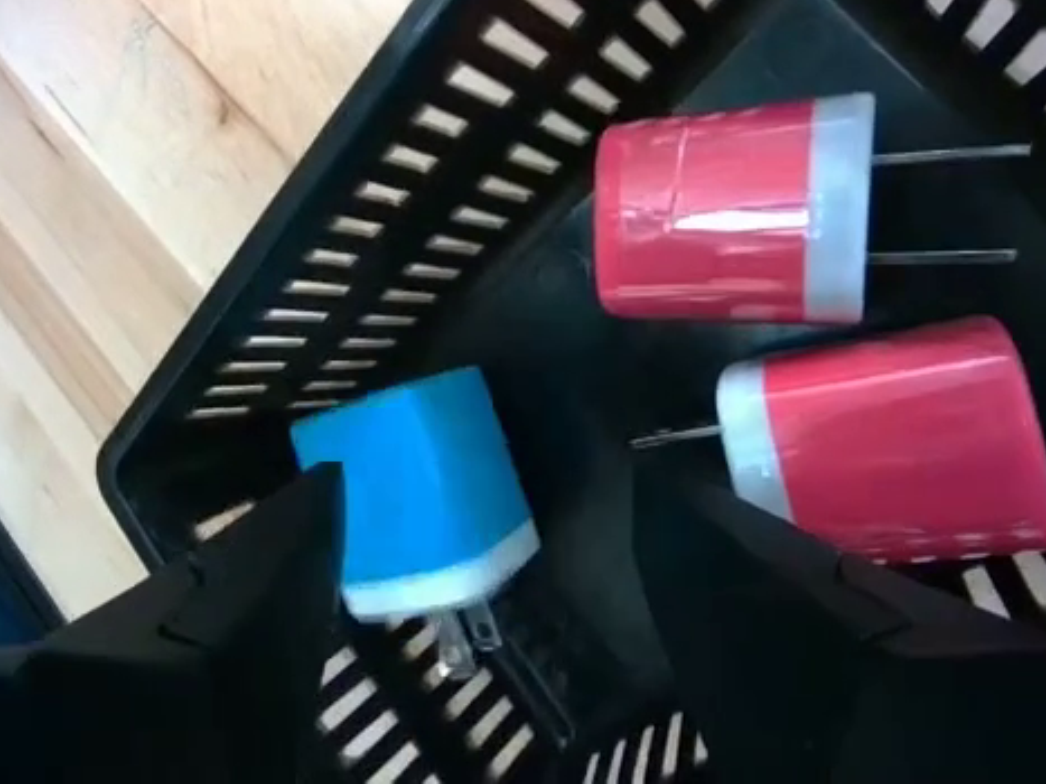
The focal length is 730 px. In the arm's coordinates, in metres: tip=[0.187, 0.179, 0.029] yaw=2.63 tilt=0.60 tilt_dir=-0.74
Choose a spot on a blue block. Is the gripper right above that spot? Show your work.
Blue block: pixel (411, 498)
Where the gripper would land: (607, 431)
Offset right in the image ~ -0.024 m
Offset up in the image ~ -0.009 m
Image right, in the arm's axes = (cos(yaw), sin(yaw)) = (cos(2.63), sin(2.63)) = (-0.872, 0.490)
Image up, in the arm's axes = (-sin(yaw), cos(yaw)) = (-0.490, -0.872)
Move = offset right * image right + offset up * image up = -0.024 * (-0.872, 0.490) + (-0.009) * (-0.490, -0.872) = (0.025, -0.004) m
Goal = tip + move = (0.187, 0.179) + (0.025, -0.004) = (0.212, 0.175) m
Length of the move = sqrt(0.025**2 + (-0.004)**2) = 0.025 m
Lined up (within 0.02 m)? 0.025 >= 0.02, so no
